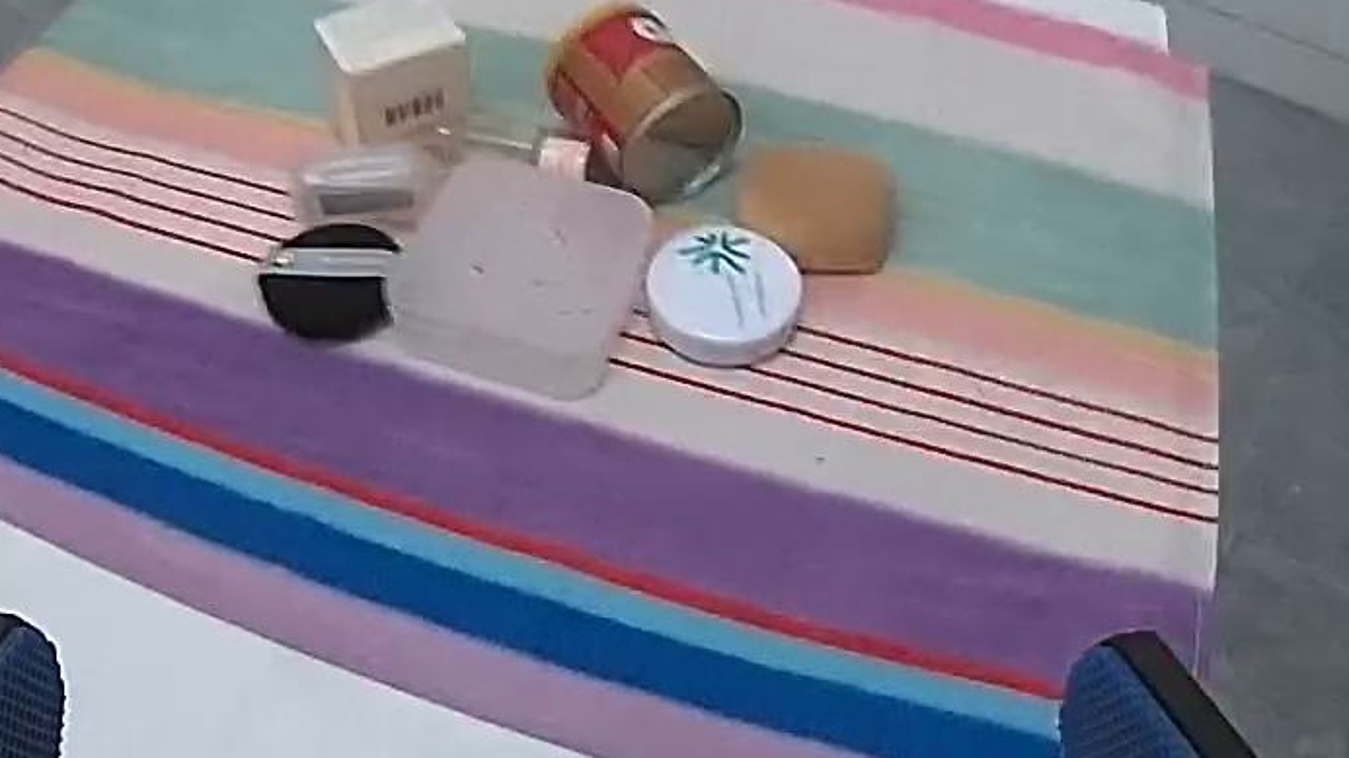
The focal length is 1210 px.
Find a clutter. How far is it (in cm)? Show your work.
Location: (661, 127)
Edge pixels: (566, 33), (708, 183)
Span in pixels = √((708 − 566)² + (183 − 33)²) = 207 px
Actual span ≈ 8.2 cm
Distance from the camera = focal length × actual span / span in pixels = 1210 × 8.2 / 207 = 47.9 cm
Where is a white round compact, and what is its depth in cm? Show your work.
Location: (726, 295)
Edge pixels: (646, 296), (802, 296)
Span in pixels = 802 − 646 = 156 px
Actual span ≈ 5.7 cm
Distance from the camera = focal length × actual span / span in pixels = 1210 × 5.7 / 156 = 44.2 cm
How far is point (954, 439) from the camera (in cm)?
40.4
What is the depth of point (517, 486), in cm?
39.5
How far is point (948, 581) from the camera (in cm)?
36.7
